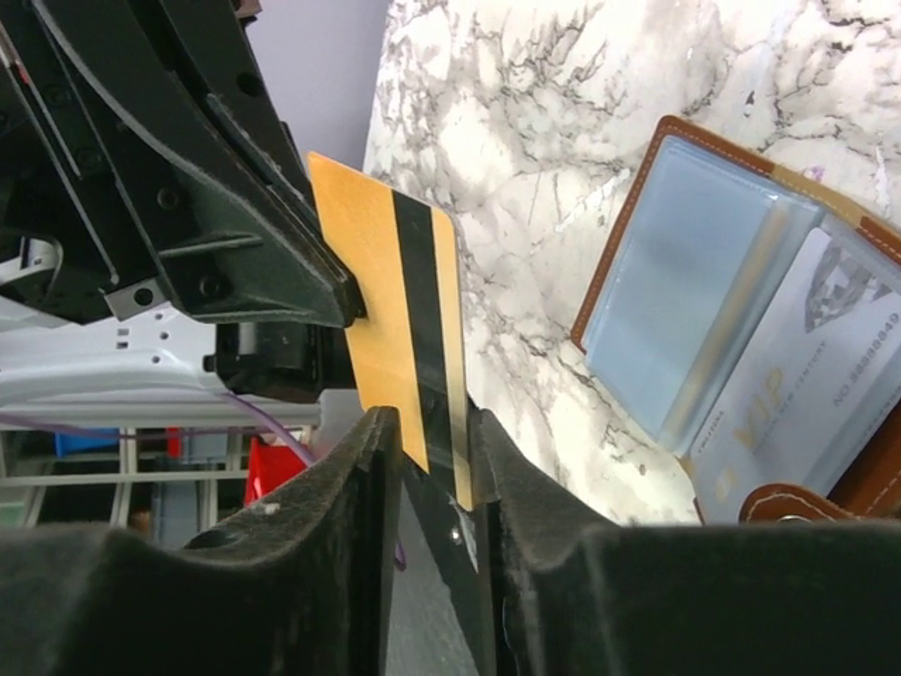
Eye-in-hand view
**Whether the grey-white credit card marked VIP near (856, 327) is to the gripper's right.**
Yes.

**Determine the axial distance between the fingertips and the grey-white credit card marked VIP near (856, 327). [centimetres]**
1.2 centimetres.

